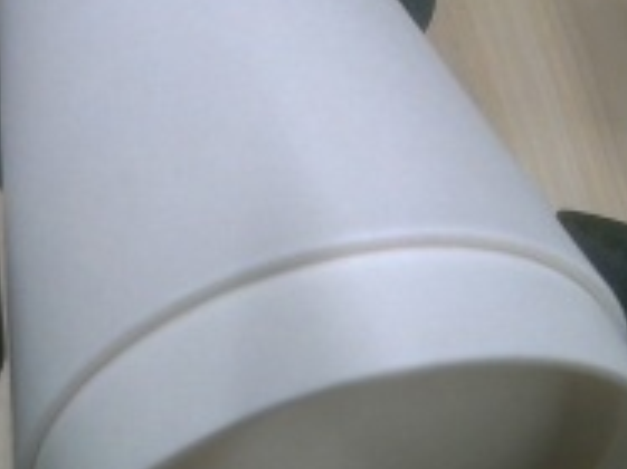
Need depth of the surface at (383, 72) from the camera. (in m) Roughly 0.080 m from the viewpoint.
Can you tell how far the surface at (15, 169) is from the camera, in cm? Looks like 8.2 cm.
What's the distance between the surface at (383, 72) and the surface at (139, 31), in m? They're about 0.028 m apart.
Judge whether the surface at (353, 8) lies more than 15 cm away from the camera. No.
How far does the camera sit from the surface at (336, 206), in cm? It's roughly 6.3 cm from the lens.
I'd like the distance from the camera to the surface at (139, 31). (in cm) That's 8.0 cm.
